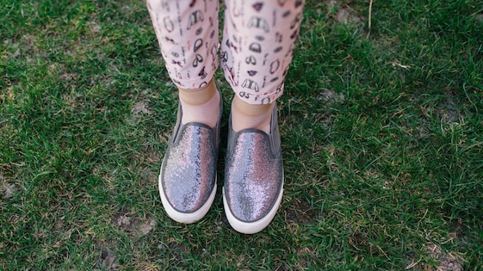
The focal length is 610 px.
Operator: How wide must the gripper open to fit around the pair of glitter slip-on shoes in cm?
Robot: 20.0 cm
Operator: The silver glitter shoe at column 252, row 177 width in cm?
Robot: 9.6 cm
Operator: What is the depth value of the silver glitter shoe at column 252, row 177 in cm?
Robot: 99.7 cm
